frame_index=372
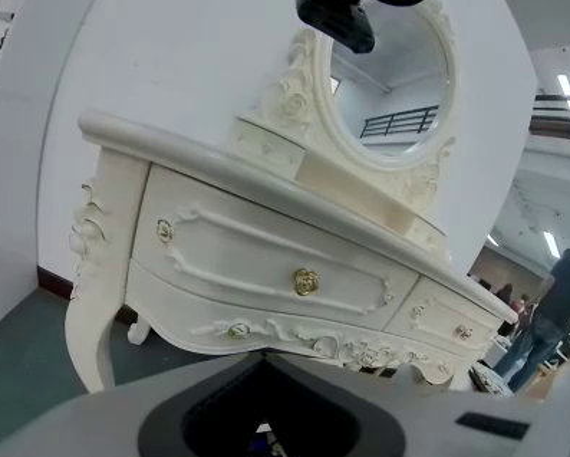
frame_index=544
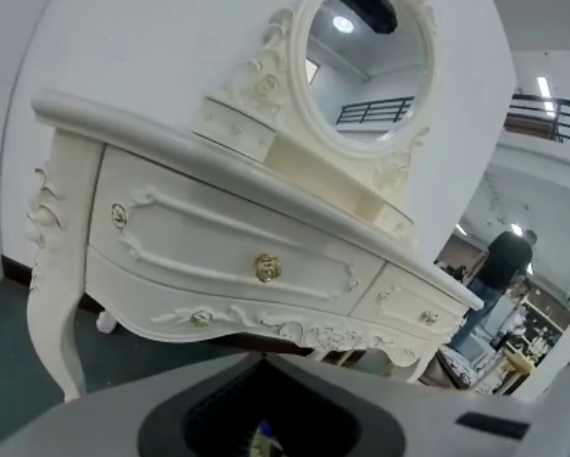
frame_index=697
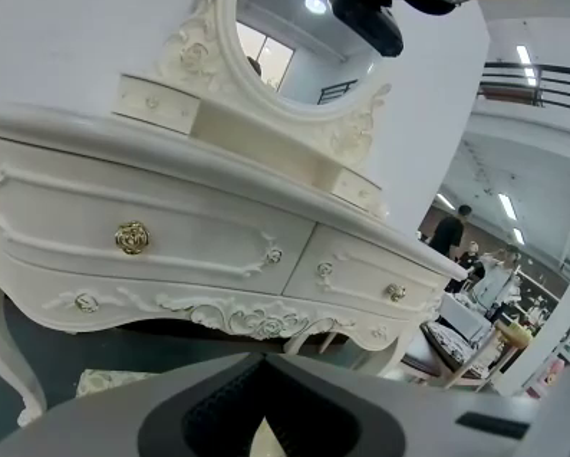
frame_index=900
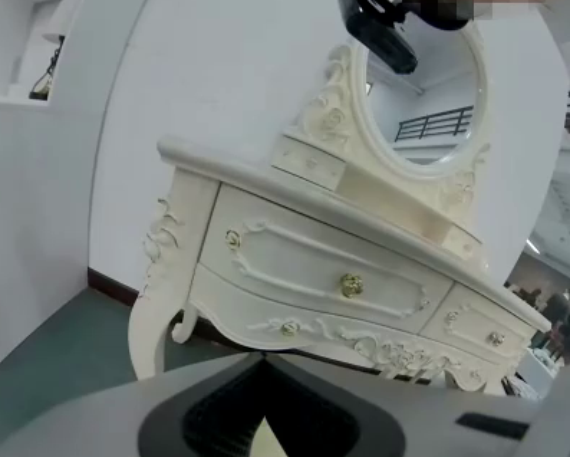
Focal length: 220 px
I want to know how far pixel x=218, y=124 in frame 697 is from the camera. Roughly 17.2 inches.
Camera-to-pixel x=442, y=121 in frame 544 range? Roughly 28.3 inches.
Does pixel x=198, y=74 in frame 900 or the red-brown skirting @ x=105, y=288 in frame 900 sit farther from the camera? The red-brown skirting @ x=105, y=288 in frame 900.
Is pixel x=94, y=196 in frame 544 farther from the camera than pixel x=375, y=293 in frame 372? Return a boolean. False
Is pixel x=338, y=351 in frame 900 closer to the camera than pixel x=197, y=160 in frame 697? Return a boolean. False
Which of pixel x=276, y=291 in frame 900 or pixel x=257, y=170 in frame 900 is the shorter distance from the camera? Pixel x=257, y=170 in frame 900.
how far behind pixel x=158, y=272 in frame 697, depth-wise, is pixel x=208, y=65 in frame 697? Roughly 9.3 inches.
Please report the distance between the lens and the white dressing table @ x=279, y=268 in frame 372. Roughly 9.4 inches.
